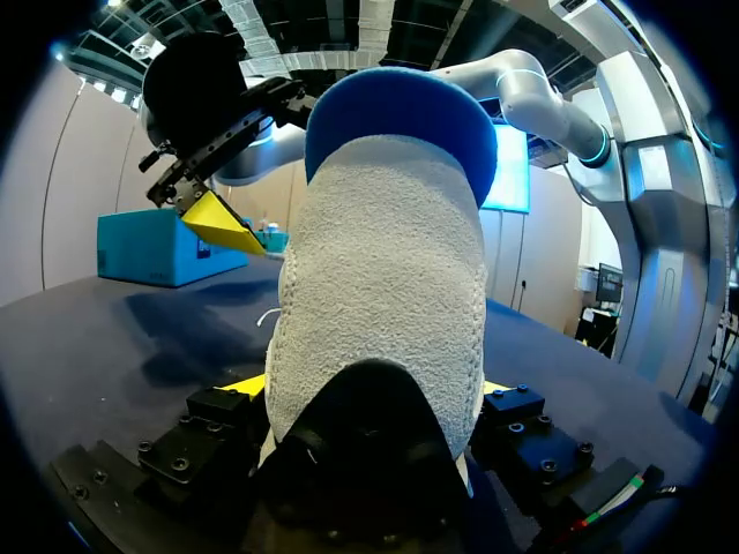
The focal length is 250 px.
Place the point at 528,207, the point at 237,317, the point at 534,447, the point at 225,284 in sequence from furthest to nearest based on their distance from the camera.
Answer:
the point at 528,207, the point at 225,284, the point at 237,317, the point at 534,447

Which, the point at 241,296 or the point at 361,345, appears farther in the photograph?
the point at 241,296

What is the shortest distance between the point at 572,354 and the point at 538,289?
246.0 cm

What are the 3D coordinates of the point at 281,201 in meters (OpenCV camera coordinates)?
(-0.889, -0.839, 2.316)

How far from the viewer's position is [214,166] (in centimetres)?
13.1

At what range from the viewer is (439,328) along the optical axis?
0.219 feet

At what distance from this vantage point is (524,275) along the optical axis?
6.960 ft

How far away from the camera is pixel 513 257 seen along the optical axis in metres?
2.11

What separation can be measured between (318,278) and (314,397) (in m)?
0.03

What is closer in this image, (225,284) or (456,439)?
(456,439)

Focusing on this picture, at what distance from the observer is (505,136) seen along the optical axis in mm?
1273

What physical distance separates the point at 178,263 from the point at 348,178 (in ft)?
1.34

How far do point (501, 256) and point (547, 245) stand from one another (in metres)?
0.61

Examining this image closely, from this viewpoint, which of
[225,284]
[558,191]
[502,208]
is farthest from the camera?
[558,191]

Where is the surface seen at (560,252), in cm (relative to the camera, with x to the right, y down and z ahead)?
(210.3, -33.2, 203.5)

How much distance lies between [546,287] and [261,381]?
2.82 meters

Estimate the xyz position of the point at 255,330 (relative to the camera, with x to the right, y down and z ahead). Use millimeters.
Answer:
(-117, 50, 234)

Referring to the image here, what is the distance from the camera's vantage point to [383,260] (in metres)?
0.07

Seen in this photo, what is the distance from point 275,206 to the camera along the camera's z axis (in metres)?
2.33

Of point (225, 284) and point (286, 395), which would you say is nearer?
point (286, 395)

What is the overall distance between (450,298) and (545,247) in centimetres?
273.3

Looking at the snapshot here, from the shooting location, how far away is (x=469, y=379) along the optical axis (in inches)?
2.56

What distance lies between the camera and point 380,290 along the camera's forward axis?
0.07m
